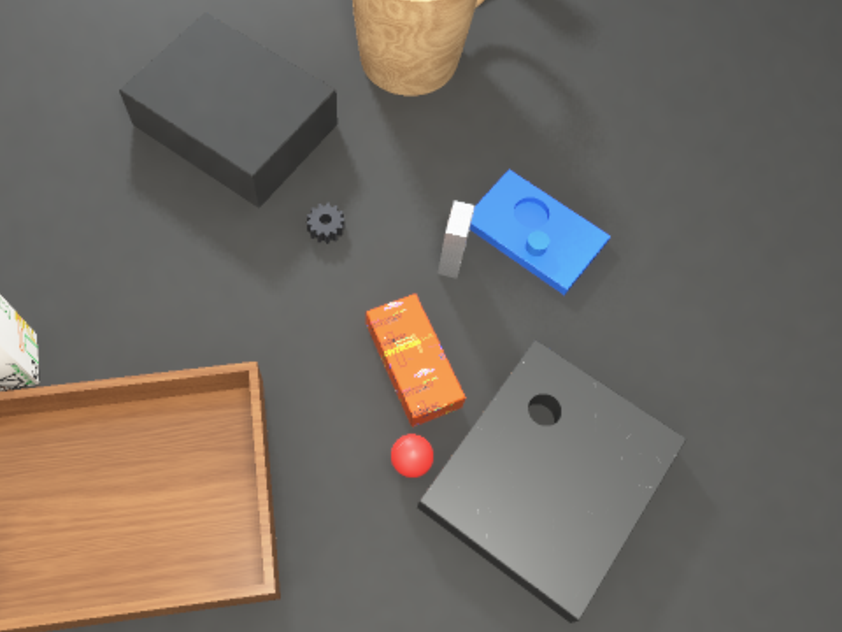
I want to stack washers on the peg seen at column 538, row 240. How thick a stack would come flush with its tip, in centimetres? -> 1
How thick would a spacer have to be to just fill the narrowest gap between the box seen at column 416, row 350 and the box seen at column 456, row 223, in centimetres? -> 3
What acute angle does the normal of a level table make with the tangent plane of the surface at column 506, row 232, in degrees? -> 89
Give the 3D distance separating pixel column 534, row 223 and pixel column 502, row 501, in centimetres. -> 21
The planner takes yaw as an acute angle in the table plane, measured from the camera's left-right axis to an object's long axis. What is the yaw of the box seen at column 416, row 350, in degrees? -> 66
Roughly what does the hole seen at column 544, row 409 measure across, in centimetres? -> 2
